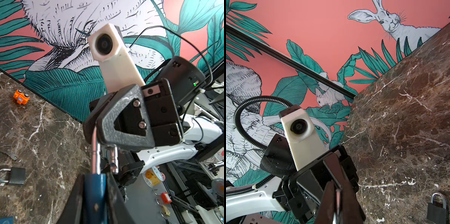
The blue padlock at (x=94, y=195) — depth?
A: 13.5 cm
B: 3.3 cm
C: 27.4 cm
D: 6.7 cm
D
